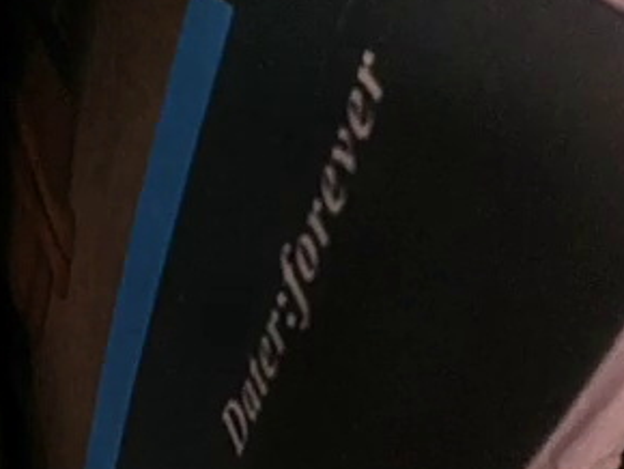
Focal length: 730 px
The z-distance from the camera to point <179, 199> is 0.093 meters.
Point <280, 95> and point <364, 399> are 0.033 meters apart.
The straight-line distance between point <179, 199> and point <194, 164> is 0.005 meters.
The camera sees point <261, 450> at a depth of 0.085 meters.
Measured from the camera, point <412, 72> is 0.064 meters away.
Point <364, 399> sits 0.072 meters from the camera.
